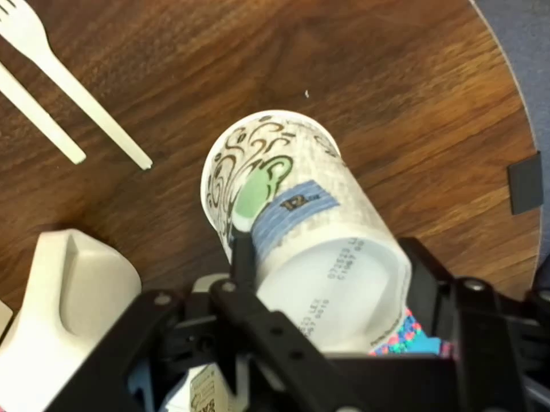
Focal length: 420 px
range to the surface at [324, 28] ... 274 millimetres
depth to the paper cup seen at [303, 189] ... 164 millimetres
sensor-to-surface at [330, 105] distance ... 299 millimetres
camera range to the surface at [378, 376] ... 92 millimetres
